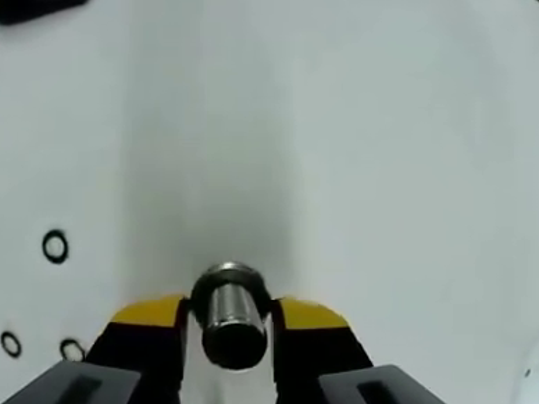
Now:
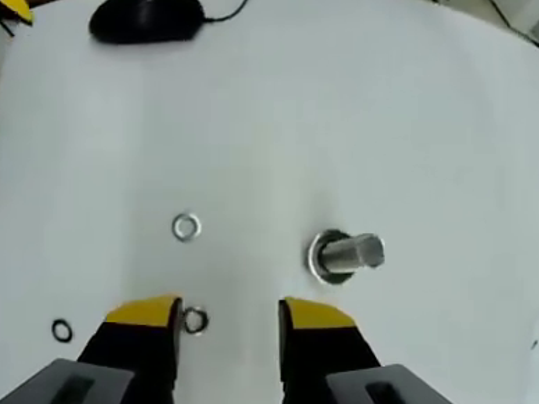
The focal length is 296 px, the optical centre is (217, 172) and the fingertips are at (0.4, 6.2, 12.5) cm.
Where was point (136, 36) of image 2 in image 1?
[31, 10]
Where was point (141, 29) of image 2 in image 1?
[36, 1]
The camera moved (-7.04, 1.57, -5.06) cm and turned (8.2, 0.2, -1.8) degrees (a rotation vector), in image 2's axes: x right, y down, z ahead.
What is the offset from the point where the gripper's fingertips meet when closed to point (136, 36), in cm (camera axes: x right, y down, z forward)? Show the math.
In image 1: (31, 10)
Lens distortion: too large to triangulate
Depth ≈ 23.1 cm
Right of the camera ≈ -7.0 cm
Down from the camera ≈ -11.8 cm
From the fingertips = (right, down, depth) - fingertips = (-7.0, -11.8, 23.1) - (0.4, 6.2, 12.5) = (-7.4, -18.0, 10.6) cm
Would closing now pinch that exact spot? no
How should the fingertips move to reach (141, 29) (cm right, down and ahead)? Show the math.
In image 1: (36, 1)
Lens distortion: too large to triangulate
Depth ≈ 22.7 cm
Right of the camera ≈ -6.6 cm
Down from the camera ≈ -12.3 cm
From the fingertips = (right, down, depth) - fingertips = (-6.6, -12.3, 22.7) - (0.4, 6.2, 12.5) = (-7.0, -18.5, 10.2) cm
Would closing now pinch that exact spot? no
